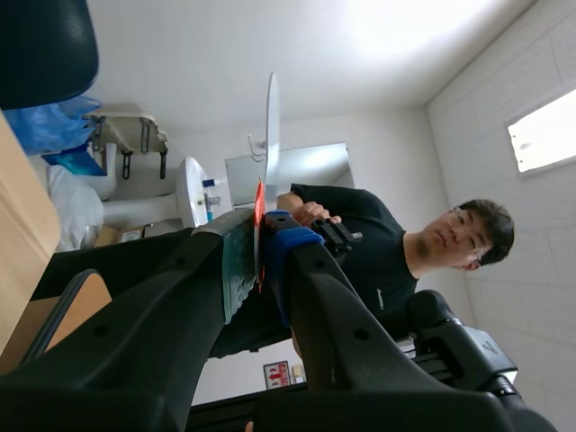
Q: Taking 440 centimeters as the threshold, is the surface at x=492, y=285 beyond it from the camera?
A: no
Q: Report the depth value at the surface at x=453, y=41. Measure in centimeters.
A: That's 178.7 centimeters.
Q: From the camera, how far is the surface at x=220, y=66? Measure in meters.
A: I'd say 1.666 meters.
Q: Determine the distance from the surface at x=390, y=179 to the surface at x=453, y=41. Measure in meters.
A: roughly 0.949 meters
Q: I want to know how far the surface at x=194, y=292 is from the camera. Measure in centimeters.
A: Approximately 8.5 centimeters.
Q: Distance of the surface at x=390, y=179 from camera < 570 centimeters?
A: yes
